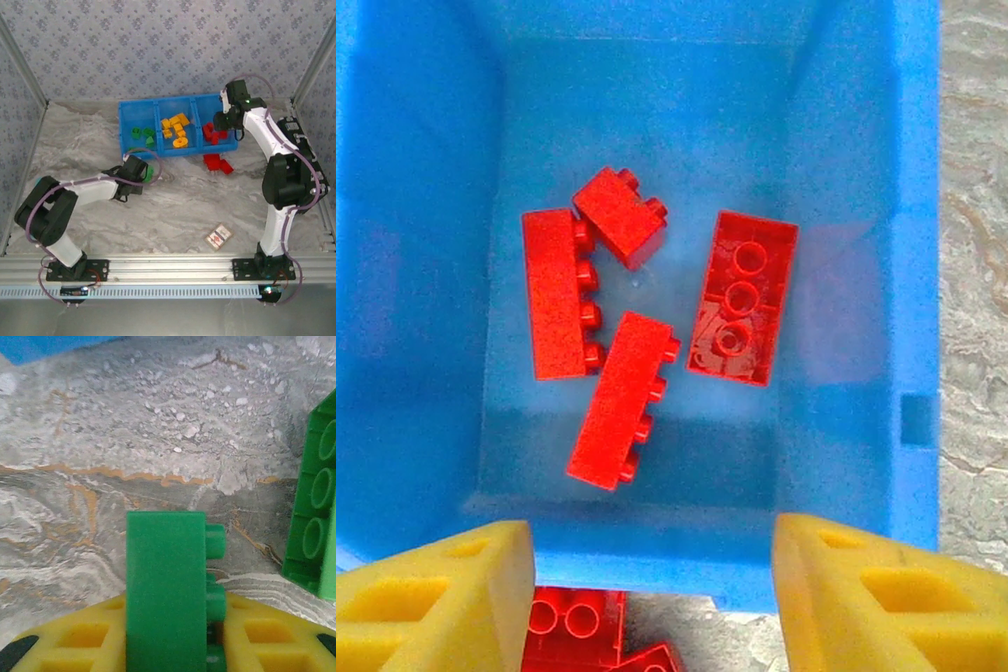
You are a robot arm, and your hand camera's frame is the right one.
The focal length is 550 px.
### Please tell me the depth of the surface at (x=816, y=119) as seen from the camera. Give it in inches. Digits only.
8.0

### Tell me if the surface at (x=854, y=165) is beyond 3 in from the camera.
yes

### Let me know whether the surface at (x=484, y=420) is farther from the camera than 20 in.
no

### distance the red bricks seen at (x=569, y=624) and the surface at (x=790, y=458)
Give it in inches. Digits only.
4.2

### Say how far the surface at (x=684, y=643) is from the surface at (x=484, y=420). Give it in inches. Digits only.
4.9

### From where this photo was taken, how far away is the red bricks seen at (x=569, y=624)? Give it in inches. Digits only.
8.1

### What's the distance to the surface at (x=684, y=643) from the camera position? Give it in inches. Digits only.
8.9

